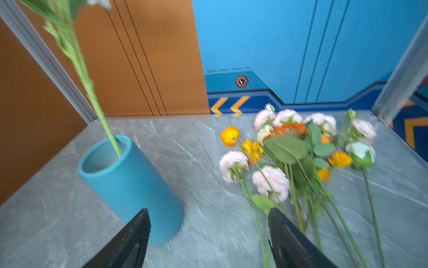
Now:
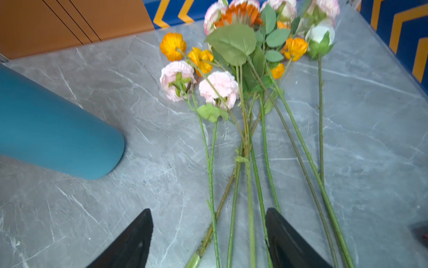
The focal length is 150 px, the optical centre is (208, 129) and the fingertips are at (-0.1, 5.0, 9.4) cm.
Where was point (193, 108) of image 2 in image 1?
[247, 195]
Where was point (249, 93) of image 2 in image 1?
[298, 191]
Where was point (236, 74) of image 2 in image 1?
[286, 170]
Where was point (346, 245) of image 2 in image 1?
out of view
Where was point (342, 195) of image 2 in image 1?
out of view
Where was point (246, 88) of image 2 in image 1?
[295, 185]
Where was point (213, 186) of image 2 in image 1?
out of view
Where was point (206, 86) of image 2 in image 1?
[260, 177]
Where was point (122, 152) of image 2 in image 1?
[180, 223]
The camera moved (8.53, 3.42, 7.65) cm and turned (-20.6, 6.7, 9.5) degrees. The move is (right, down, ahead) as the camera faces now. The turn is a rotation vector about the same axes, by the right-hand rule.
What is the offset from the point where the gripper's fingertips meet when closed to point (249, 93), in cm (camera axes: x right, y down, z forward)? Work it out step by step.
Match in image 1: (298, 191)
Lens distortion: small, but non-square pixels can throw off triangulation
Estimated depth ≈ 30.0 cm
Right of the camera ≈ 8.0 cm
Down from the camera ≈ -6.6 cm
From the fingertips = (right, down, depth) - fingertips = (8.0, -6.6, 30.0) - (-0.1, 5.0, 9.4) = (8.1, -11.6, 20.6) cm
Is that point where the fingertips would close? no
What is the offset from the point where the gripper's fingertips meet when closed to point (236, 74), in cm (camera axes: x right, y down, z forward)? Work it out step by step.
Match in image 1: (286, 170)
Lens distortion: small, but non-square pixels can throw off triangulation
Estimated depth ≈ 30.1 cm
Right of the camera ≈ 5.6 cm
Down from the camera ≈ -10.3 cm
From the fingertips = (right, down, depth) - fingertips = (5.6, -10.3, 30.1) - (-0.1, 5.0, 9.4) = (5.7, -15.3, 20.7) cm
Is that point where the fingertips would close? no
